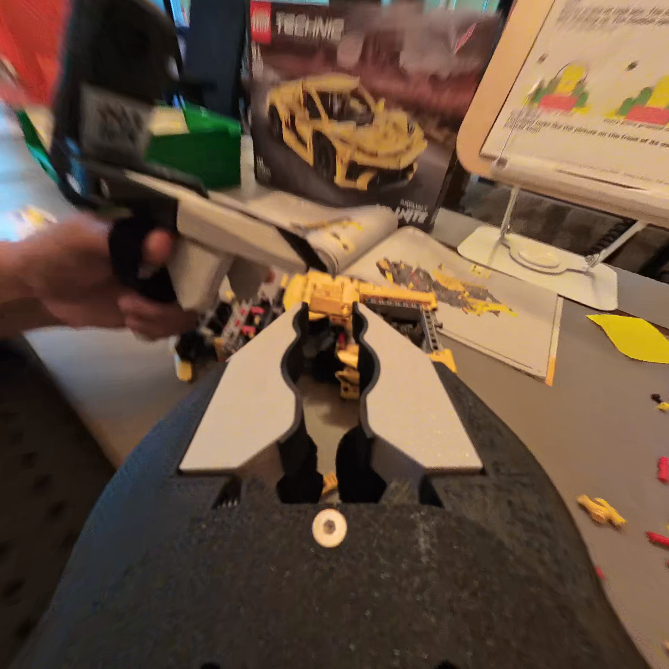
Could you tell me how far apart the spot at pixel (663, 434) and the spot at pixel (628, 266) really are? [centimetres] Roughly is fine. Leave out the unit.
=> 255
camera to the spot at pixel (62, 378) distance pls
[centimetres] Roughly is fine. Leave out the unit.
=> 23
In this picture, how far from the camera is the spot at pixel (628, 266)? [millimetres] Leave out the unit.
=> 1977
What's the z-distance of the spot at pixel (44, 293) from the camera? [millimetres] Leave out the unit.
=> 183
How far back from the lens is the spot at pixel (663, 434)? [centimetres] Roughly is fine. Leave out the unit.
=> 25
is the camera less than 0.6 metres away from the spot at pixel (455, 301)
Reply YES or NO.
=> YES
